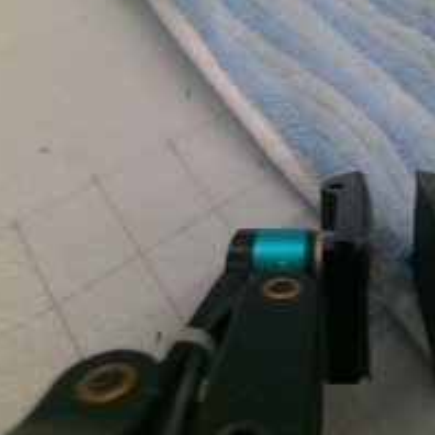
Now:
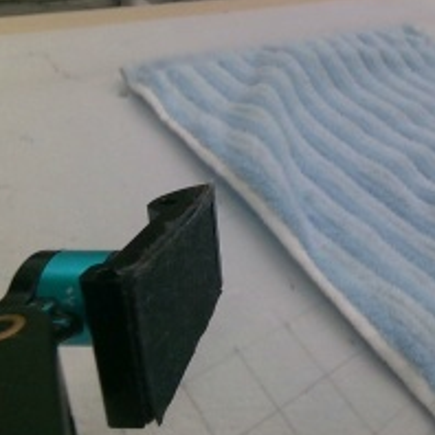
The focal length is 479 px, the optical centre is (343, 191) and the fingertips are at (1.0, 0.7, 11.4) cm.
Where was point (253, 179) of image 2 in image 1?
out of view
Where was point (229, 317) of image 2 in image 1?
[93, 136]
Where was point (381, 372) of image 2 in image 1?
[293, 203]
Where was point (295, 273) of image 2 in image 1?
[192, 75]
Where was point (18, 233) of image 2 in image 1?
out of view
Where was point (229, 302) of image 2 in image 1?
[97, 116]
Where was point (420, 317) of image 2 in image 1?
[357, 129]
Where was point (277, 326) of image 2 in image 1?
[158, 146]
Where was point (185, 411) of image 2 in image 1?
[13, 257]
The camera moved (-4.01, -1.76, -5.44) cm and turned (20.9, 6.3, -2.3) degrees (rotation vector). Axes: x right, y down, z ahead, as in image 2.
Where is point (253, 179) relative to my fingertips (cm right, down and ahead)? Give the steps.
Same point in image 1: out of view, so can't triangulate
Estimated depth ≈ 23.1 cm
Right of the camera = (x − centre x) × depth / focal length = (253 − 343) × 23.1 / 479 = -4.3 cm
Down from the camera = (y − centre y) × depth / focal length = (179 − 191) × 23.1 / 479 = -0.6 cm
Offset = (right, down, depth) − fingertips = (-4.3, -0.6, 23.1) − (1.0, 0.7, 11.4) = (-5.3, -1.3, 11.7) cm
Between the fingers? no
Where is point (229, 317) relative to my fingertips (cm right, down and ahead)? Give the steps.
Same point in image 1: (93, 136)
Lens distortion: small
Without the rotation = (93, 136) rotated by (-20.9, -6.3, 2.3) degrees = (14, 304)
Parallax in x = 14 − 229 = -215 px
Pixels from centre = 14 − 343 = -329 px
Depth = (focal length × move right − pixels from centre × move ahead) / parallax = (479 × (-4.01) − (-329) × (-5.44)) / (-215) = (-1920.79 − 1789.76) / (-215) = -3710.55 / (-215) = 17.3 cm
Right of the camera = (x − centre x) × depth / focal length = (229 − 343) × 17.3 / 479 = -4.1 cm
Down from the camera = (y − centre y) × depth / focal length = (317 − 191) × 17.3 / 479 = 4.6 cm
Offset = (right, down, depth) − fingertips = (-4.1, 4.6, 17.3) − (1.0, 0.7, 11.4) = (-5.1, 3.9, 5.9) cm
Between the fingers? no
